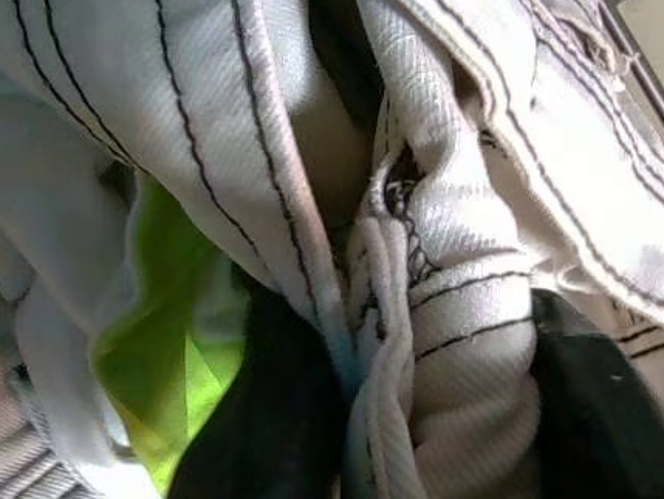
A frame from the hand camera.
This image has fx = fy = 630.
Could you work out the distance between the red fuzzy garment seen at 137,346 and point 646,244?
No red fuzzy garment in this image.
